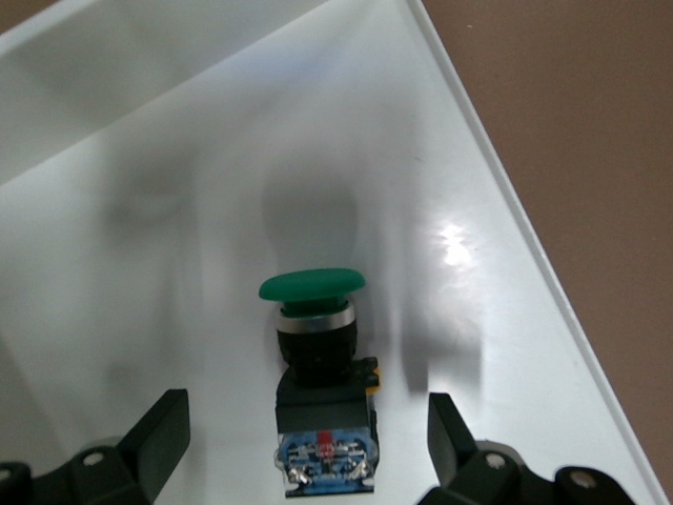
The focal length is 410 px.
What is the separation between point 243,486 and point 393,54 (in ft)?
0.704

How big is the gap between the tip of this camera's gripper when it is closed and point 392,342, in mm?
47

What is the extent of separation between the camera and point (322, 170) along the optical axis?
0.604 ft

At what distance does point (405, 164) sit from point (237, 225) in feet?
0.269

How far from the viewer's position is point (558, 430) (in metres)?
0.185

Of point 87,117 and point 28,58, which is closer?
point 28,58

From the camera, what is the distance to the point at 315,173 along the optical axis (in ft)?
0.605

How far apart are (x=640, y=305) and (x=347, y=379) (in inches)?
6.04

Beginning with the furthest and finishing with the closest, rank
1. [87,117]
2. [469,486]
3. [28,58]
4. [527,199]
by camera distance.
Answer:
1. [527,199]
2. [87,117]
3. [28,58]
4. [469,486]

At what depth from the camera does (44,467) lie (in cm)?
20.4

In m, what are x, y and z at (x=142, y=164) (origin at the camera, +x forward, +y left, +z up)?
(0.192, 0.093, 0.042)

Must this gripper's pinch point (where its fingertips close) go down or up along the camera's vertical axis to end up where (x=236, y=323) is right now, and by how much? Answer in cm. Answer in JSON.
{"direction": "up", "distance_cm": 2.7}

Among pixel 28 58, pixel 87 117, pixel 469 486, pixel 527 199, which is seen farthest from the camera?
pixel 527 199

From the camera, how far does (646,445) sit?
8.05 inches

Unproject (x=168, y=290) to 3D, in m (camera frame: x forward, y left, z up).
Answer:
(0.195, 0.082, -0.018)

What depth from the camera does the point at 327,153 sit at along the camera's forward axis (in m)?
0.184

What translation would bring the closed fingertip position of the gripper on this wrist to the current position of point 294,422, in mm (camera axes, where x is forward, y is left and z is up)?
(-3, 7, -7)

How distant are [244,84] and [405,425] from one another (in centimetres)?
17.4

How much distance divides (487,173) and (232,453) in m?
0.179

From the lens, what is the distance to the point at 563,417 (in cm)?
18.5

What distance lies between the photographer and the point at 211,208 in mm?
190

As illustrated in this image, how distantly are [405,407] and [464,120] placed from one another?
0.134 m

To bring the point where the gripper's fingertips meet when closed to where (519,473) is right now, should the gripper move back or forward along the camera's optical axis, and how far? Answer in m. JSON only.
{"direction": "back", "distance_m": 0.062}

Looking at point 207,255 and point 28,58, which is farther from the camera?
point 207,255

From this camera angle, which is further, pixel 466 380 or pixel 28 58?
pixel 466 380

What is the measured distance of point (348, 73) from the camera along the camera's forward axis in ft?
0.592

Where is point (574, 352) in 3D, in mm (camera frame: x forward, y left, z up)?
(184, -107, -45)
